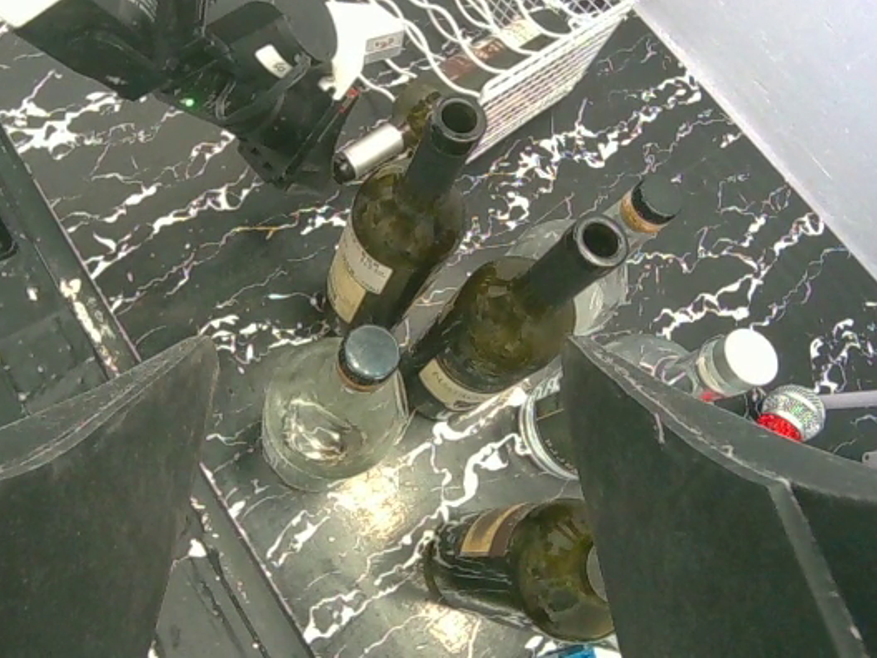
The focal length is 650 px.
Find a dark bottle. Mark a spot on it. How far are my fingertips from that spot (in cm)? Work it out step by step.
Where the fingertips would meet: at (386, 352), depth ≈ 14.9 cm
Dark bottle: at (404, 226), depth ≈ 38.8 cm
Ahead = object depth − fingertip depth = 38.8 − 14.9 = 23.9 cm
Right of the fingertips ≈ 0.8 cm
Down from the fingertips ≈ -4.3 cm
Distance = √(ahead² + right² + down²) = √(23.9² + 0.8² + (-4.3)²) = 24.3 cm
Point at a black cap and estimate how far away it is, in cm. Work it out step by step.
Position in the image: (367, 358)
Edges: (341, 369), (396, 341)
Size in the image = √((396 − 341)² + (369 − 341)²) = 62 px
Actual size ≈ 2.9 cm
Distance from the camera = focal length × actual size / size in the image = 650 × 2.9 / 62 = 30.4 cm
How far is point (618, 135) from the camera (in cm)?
72.8
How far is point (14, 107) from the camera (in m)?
0.588
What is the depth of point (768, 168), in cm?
75.7
